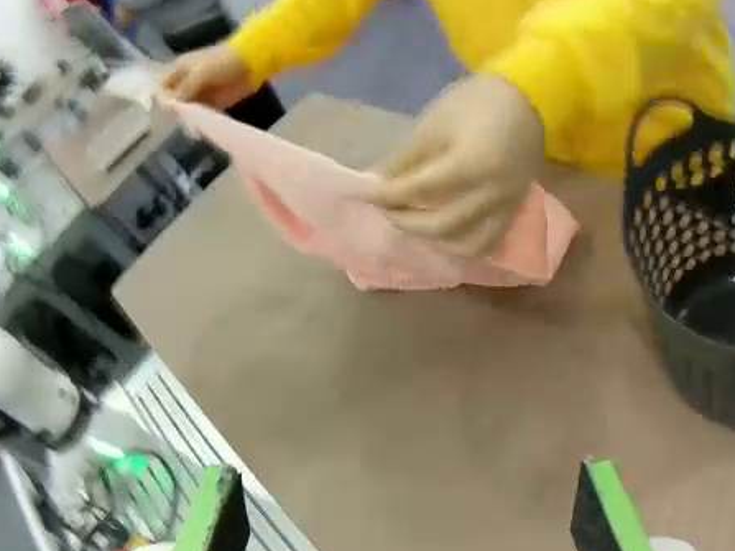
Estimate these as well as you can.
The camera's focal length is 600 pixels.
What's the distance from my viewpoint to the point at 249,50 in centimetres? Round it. 75
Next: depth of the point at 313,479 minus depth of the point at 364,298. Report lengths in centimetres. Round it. -14
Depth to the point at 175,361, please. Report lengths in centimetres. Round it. 91
